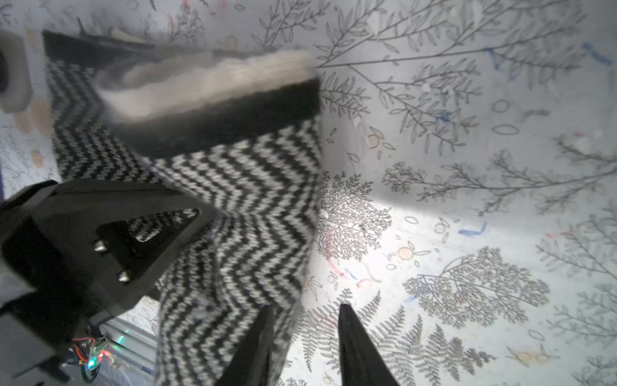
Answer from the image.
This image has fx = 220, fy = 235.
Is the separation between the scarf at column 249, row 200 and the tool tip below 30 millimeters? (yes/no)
No.
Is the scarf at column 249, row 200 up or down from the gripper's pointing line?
Up.
